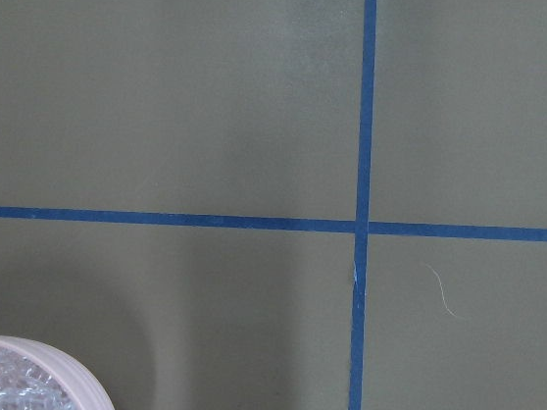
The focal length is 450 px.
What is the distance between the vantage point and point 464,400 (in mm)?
356

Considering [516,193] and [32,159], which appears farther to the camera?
[32,159]

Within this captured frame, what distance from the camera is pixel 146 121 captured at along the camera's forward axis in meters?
0.40

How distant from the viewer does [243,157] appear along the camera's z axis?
0.39 m

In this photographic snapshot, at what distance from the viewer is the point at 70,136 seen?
16.14 inches

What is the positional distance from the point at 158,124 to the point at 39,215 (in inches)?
5.34

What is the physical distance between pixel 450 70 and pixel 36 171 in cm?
37.2

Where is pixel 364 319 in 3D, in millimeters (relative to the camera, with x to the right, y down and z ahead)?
(74, 93, 369)

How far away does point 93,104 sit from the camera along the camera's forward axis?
41.0 cm

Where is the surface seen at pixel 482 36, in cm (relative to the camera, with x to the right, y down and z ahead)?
(17.3, -13.9, 37.8)

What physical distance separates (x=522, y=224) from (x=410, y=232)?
0.285 ft

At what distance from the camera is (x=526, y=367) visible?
35.3 cm

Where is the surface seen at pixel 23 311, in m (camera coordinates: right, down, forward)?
(-0.223, 0.095, 0.400)

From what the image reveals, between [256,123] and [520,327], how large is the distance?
0.885 feet

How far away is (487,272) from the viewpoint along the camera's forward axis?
0.36m

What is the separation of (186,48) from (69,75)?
11.2cm

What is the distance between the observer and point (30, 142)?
414 millimetres

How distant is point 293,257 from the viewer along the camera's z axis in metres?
0.38

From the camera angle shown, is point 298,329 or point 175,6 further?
point 175,6

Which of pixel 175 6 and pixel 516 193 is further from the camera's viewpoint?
pixel 175 6

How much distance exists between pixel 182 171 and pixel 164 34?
4.93 inches
